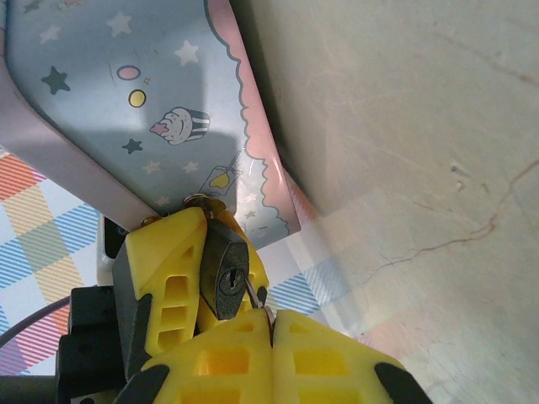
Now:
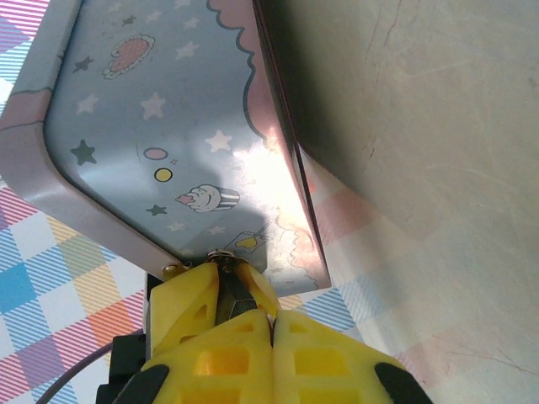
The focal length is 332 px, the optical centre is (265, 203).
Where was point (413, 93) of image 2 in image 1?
[282, 14]
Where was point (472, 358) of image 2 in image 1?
[374, 278]
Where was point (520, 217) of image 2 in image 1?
[353, 102]
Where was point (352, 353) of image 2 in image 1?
on the gripper
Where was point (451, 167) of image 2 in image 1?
[315, 76]
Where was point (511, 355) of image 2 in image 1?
[386, 253]
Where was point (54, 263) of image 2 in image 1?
[13, 257]
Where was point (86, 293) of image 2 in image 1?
[48, 286]
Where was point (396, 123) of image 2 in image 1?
[282, 50]
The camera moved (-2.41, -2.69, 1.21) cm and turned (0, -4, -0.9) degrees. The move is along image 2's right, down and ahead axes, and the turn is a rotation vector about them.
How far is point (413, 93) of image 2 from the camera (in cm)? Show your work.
Same point in image 1: (282, 14)
Lens distortion: small
Without the rotation = (282, 14) rotated by (0, 4, 0.9) degrees = (308, 13)
Disparity in x = 308 - 413 = -105 px
Pixels from centre = 308 - 265 = 43 px
Depth = (focal length * move right - pixels from centre * move ahead) / disparity = (332 * (-2.41) - 43 * 1.21) / (-105) = (-800.12 - 52.03) / (-105) = -852.15 / (-105) = 8.1 cm
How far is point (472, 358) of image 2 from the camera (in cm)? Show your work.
Same point in image 1: (374, 278)
Lens distortion: small
Without the rotation = (374, 278) rotated by (0, 4, 0.9) degrees = (399, 282)
Disparity in y = 282 - 358 = -76 px
Pixels from centre = 282 - 203 = 79 px
Depth = (focal length * move down - pixels from centre * move ahead) / disparity = (332 * (-2.69) - 79 * 1.21) / (-76) = (-893.08 - 95.59) / (-76) = -988.67 / (-76) = 13.0 cm
